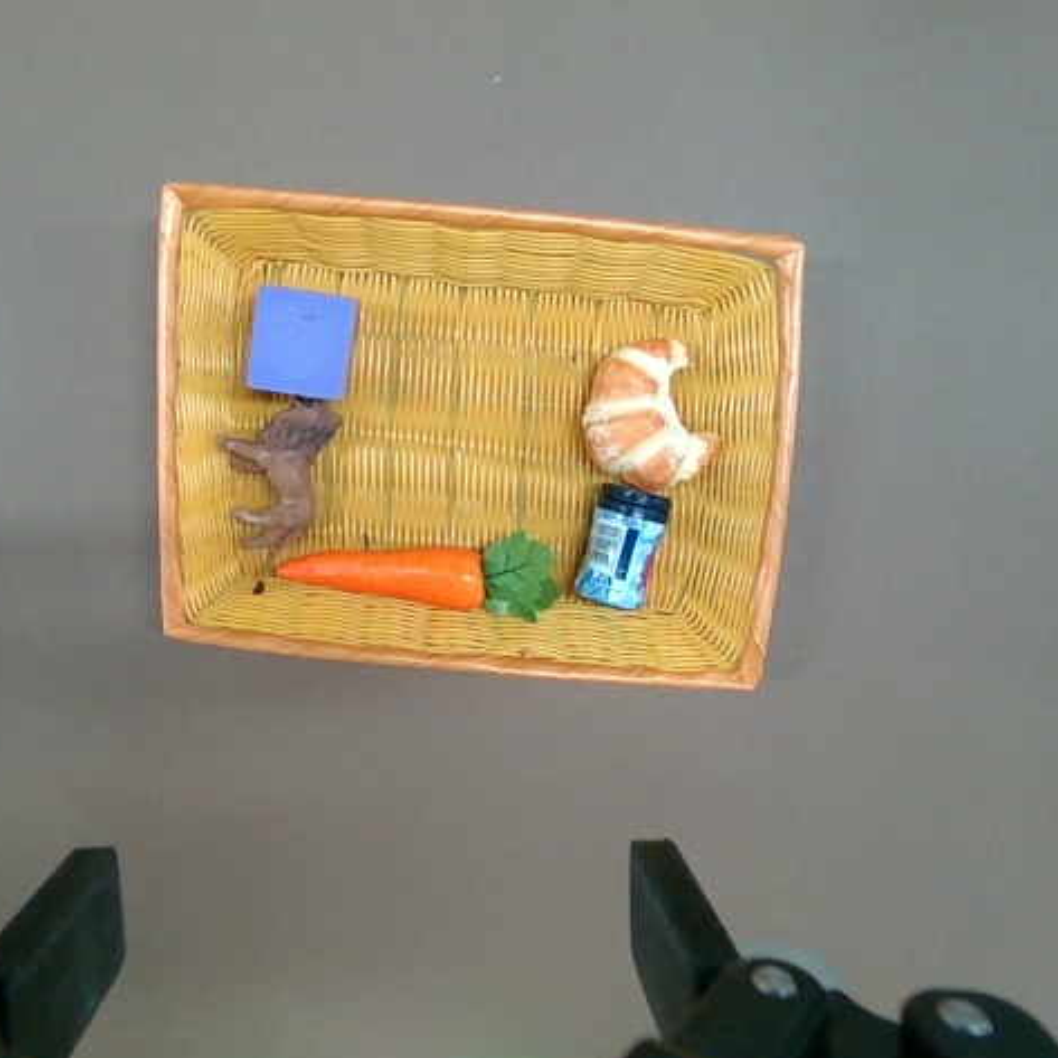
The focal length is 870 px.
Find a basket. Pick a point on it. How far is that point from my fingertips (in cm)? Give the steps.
Where the fingertips would meet: pixel (380, 855), depth ≈ 16.4 cm
Basket: pixel (493, 312), depth ≈ 58.2 cm
Ahead = object depth - fingertip depth = 58.2 - 16.4 = 41.8 cm
Right of the fingertips ≈ 4.8 cm
Down from the fingertips ≈ -21.3 cm
Total distance = sqrt(ahead^2 + right^2 + down^2) = sqrt(41.8^2 + 4.8^2 + (-21.3)^2) = 47.2 cm
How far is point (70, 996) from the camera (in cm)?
12.7
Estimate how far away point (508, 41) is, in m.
0.562
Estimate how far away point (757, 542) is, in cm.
55.8
